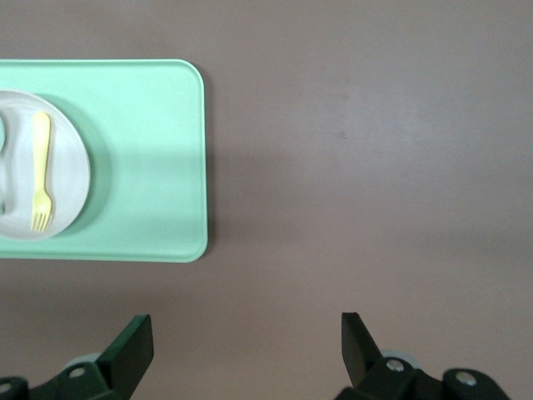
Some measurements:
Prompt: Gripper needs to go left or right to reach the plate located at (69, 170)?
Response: left

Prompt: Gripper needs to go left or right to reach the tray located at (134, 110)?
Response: left

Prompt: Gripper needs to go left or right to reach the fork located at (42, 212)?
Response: left

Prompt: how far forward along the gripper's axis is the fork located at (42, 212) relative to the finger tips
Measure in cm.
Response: 28.0

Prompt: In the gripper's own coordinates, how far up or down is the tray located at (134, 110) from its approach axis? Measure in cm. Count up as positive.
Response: 14.8

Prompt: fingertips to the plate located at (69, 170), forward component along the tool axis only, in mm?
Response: 283

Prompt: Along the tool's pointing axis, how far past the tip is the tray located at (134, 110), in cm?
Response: 27.4

